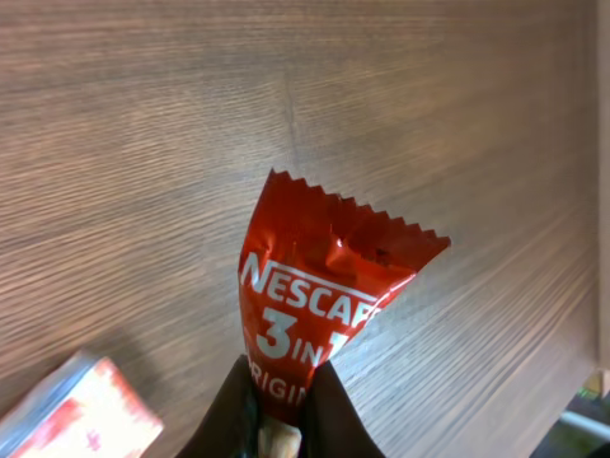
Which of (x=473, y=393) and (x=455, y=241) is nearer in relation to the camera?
(x=455, y=241)

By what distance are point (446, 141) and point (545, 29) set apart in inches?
7.97

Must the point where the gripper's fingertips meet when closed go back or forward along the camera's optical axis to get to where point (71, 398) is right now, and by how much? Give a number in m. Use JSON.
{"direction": "forward", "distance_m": 0.069}

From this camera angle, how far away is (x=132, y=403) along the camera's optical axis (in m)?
0.18

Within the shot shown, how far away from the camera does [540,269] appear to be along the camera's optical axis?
0.48 meters

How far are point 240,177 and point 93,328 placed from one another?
109mm

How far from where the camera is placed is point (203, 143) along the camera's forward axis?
0.717 feet

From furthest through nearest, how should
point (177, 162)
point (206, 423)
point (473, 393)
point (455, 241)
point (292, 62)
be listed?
point (473, 393), point (455, 241), point (292, 62), point (177, 162), point (206, 423)

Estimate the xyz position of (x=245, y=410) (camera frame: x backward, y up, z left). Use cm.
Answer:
(-7.0, -3.1, 1.0)

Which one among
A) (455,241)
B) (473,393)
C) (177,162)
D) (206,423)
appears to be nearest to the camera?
(206,423)

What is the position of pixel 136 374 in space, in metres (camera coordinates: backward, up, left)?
(-0.208, -0.075, 0.087)

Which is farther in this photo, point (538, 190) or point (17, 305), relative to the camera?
point (538, 190)

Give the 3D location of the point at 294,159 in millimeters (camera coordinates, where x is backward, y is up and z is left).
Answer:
(-255, 43, 7)

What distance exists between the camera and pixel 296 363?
76mm

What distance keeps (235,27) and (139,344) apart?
0.578 ft

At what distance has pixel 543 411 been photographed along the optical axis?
0.53 meters

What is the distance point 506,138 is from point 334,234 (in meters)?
0.39

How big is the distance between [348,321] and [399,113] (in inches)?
10.31

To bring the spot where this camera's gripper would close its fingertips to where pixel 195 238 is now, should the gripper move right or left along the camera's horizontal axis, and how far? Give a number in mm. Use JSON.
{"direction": "left", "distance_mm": 54}

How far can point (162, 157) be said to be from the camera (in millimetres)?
206

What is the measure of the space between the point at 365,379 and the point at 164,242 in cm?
19.2

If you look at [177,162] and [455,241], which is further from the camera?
[455,241]

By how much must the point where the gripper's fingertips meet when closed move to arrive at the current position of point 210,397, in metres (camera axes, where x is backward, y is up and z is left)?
(-0.141, -0.064, 0.050)

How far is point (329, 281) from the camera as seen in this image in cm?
7.4

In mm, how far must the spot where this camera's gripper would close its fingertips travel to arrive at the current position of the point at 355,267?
37

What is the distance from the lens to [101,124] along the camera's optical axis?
0.615ft

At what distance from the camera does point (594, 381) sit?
62.6cm
